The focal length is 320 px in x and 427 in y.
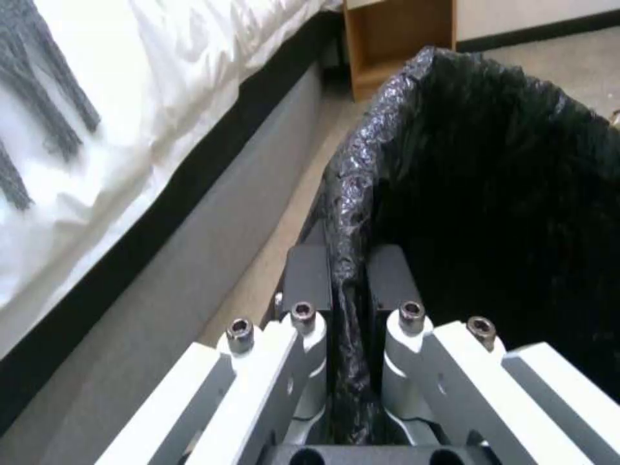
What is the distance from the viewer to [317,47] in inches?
46.88

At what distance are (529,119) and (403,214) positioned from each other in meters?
0.077

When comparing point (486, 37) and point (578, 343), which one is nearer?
point (578, 343)

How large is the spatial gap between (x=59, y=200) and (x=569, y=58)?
1.511 metres

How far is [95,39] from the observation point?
0.386 metres

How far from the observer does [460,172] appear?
178 mm

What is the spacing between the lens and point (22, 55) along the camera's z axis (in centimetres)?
32.3

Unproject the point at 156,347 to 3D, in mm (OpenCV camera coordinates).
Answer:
(-282, 151, 570)

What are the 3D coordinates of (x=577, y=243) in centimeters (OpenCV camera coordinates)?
(15.2, 0.4, 18.1)

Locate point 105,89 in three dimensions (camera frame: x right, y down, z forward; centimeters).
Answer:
(-25.6, -13.5, 38.9)

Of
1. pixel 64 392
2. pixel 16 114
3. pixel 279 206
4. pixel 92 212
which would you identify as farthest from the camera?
pixel 279 206

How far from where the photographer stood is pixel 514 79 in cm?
16.2

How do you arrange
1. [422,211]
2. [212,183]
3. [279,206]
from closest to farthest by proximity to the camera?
[422,211] → [212,183] → [279,206]

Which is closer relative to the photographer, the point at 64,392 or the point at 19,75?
the point at 19,75

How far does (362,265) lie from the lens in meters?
0.110

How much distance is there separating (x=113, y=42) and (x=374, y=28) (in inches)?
52.21

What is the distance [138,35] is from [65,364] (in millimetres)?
358

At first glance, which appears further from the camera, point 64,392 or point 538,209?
point 64,392

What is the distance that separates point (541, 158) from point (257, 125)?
0.718 m

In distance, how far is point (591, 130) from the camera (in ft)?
0.542

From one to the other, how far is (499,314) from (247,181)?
0.629m

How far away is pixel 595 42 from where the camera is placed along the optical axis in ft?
3.837

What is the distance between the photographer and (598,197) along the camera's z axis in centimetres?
16.9
